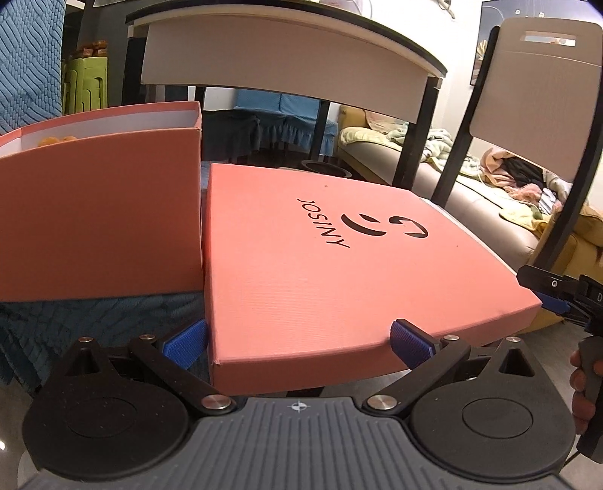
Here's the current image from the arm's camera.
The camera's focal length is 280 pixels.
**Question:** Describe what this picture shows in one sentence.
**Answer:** A black gripper with blue fingertips is in front of a salmon-pink box lid and an open box of the same color, in a room with chairs and a sofa piled with clothes.

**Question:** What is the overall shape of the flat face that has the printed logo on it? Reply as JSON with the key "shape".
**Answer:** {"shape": "rectangular"}

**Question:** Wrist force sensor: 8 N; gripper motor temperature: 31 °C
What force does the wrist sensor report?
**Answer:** The wrist force sensor reports 8 N.

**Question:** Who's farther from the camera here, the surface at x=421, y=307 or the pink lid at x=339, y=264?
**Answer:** pink lid at x=339, y=264

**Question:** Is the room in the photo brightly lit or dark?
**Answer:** The room is brightly lit.

